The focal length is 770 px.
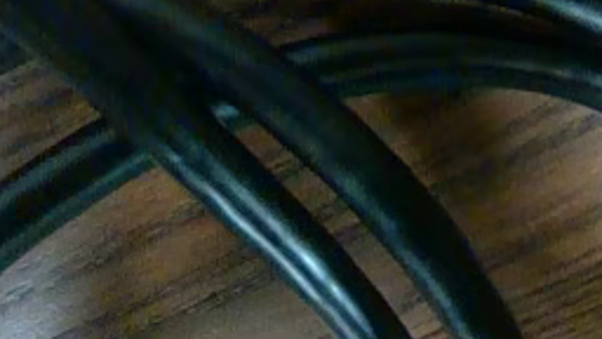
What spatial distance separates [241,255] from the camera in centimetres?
8.6

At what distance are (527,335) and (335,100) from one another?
0.038 meters

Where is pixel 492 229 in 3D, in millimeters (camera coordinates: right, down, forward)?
(21, 7, 83)

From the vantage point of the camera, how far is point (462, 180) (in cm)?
8.1

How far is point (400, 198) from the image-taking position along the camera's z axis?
7.1 centimetres

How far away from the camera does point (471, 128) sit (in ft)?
0.260

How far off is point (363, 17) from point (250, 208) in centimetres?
2.3

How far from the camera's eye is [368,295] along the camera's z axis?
7.3 centimetres

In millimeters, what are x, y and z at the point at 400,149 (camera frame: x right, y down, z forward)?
(11, -2, 81)

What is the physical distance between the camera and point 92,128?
0.263 ft

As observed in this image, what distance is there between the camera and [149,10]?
0.072m

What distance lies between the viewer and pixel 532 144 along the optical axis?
7.9 cm

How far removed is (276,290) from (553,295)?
1.26 inches

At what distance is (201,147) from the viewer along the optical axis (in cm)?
7.0

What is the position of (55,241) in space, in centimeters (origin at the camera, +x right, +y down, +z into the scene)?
(-2.5, 0.8, 8.8)

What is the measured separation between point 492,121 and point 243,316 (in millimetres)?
36

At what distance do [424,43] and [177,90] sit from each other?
2.3 centimetres
